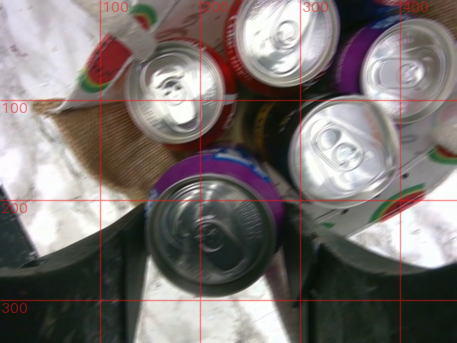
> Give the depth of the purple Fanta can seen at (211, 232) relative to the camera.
The distance between the lens and the purple Fanta can seen at (211, 232) is 11.3 cm.
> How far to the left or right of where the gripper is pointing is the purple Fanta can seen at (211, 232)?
In the left-right direction, the purple Fanta can seen at (211, 232) is displaced from the claw by 0.1 cm to the left.
